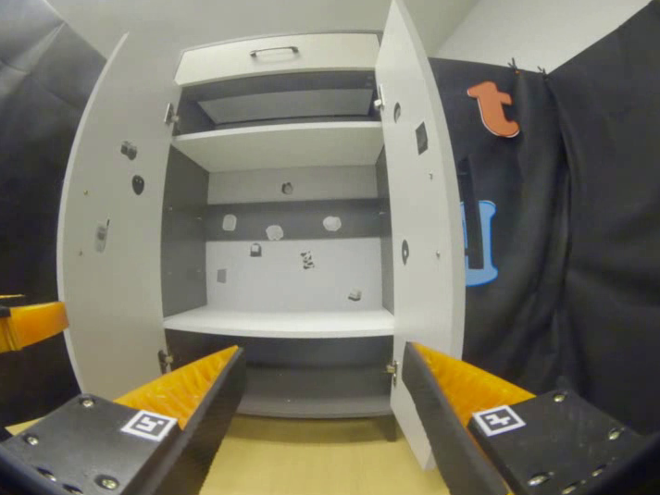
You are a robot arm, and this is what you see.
### Okay, pixel [168, 265] versus pixel [504, 185]: which one's closer to the camera?
pixel [168, 265]

### I need to know which is nearer the camera, pixel [348, 118] or pixel [436, 33].
pixel [348, 118]

### What's the distance from my viewpoint to pixel [87, 263], in inches? Just the number.
12.3

